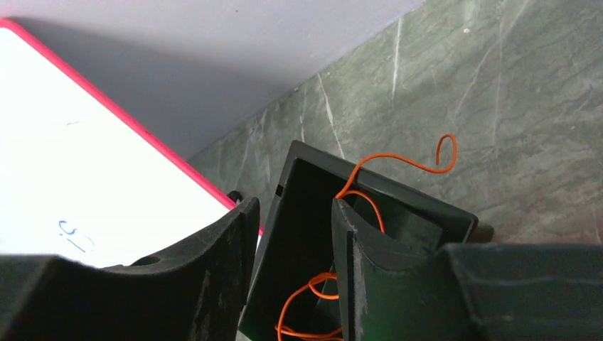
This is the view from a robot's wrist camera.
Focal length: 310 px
[request] What's the fingertip-to-target distance if the target is the whiteboard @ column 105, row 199?
[A] 22.1 centimetres
[B] 34.4 centimetres
[reply] [A] 22.1 centimetres
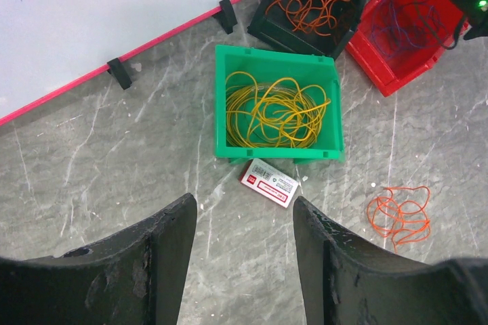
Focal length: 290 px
[request] What's the fingertip-to-target distance if the target is the black bin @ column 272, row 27?
[A] 41.5 centimetres
[B] 29.6 centimetres
[reply] [B] 29.6 centimetres
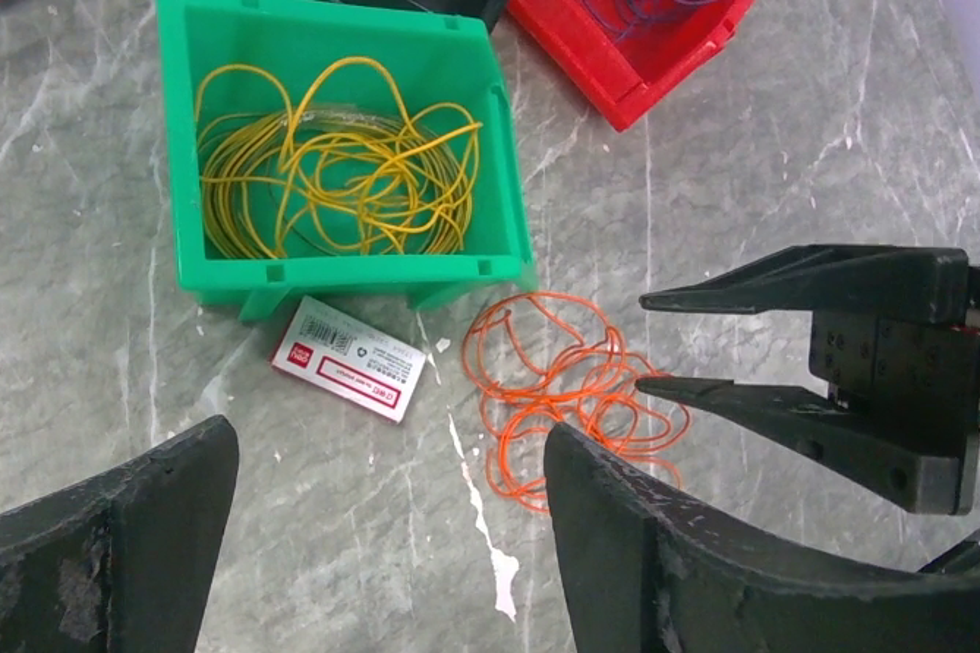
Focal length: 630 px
[request] What's the fingertip-to-target distance if the target is the green bin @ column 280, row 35?
[A] 19.6 centimetres
[B] 12.6 centimetres
[reply] [A] 19.6 centimetres
